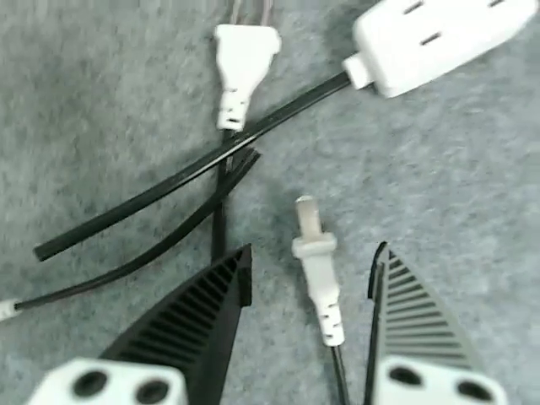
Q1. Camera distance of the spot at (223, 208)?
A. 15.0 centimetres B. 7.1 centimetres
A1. A

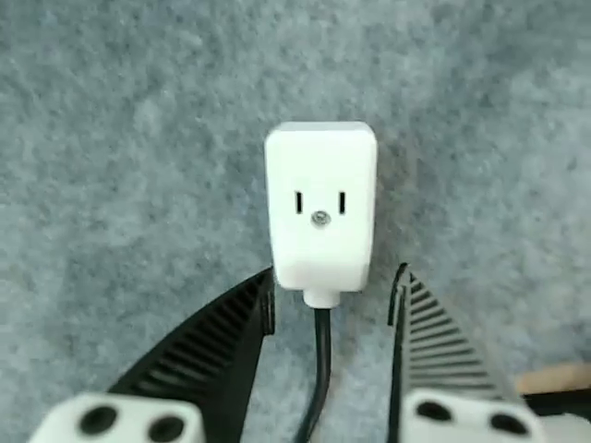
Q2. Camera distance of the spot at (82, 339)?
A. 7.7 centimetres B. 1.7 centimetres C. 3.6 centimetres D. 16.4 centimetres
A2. D

